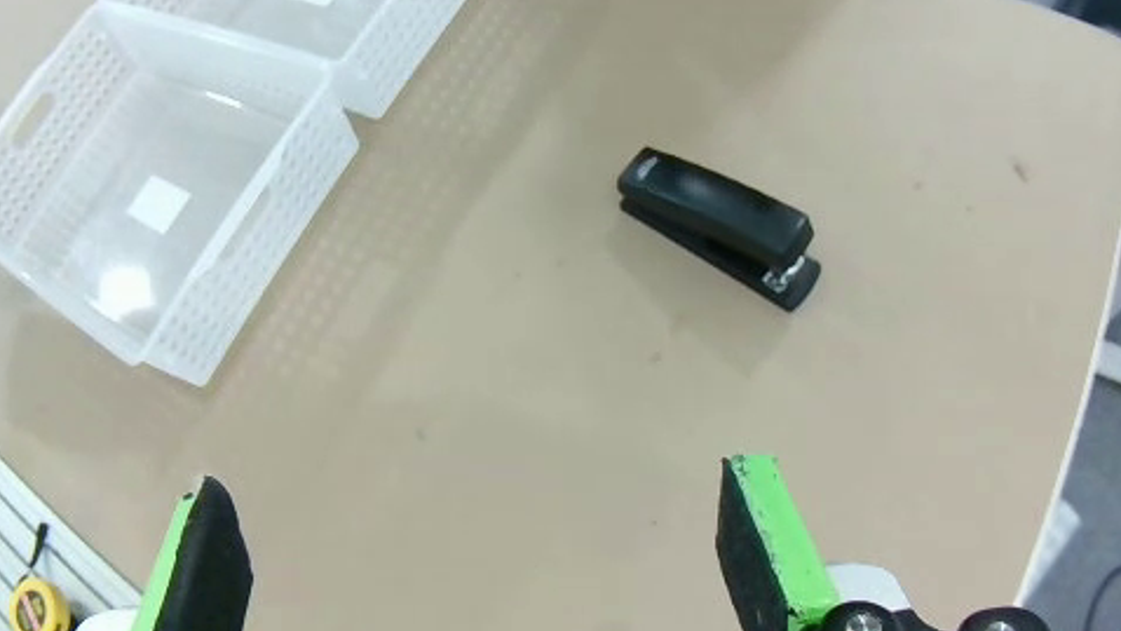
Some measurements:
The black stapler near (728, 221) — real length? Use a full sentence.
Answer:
At its longest, the black stapler near (728, 221) measures roughly 118 millimeters.
